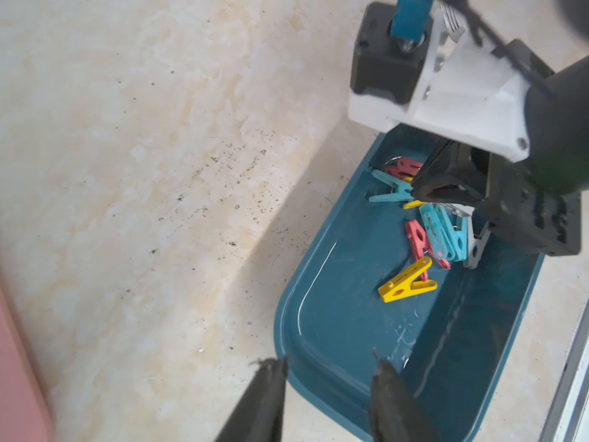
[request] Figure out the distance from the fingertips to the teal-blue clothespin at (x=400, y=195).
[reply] around 0.211 m
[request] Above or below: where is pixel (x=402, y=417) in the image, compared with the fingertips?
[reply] below
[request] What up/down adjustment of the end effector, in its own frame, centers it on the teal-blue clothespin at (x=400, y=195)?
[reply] 0.031 m down
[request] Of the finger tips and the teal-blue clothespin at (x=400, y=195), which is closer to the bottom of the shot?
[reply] the finger tips
